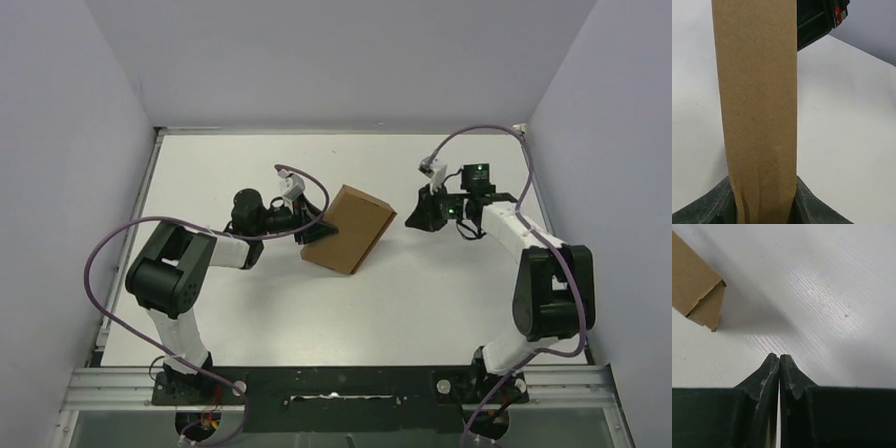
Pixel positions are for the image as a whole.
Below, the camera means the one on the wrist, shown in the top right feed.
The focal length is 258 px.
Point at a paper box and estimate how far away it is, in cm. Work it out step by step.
Location: (758, 108)
Endpoints: (725, 147), (796, 147)
Size in pixels = 796 - 725 = 71 px
Real size ≈ 2.8 cm
Depth = focal length · real size / size in pixels = 258 · 2.8 / 71 = 10.2 cm
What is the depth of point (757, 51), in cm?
9.2
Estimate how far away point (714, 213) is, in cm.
8.7
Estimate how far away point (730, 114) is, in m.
0.10
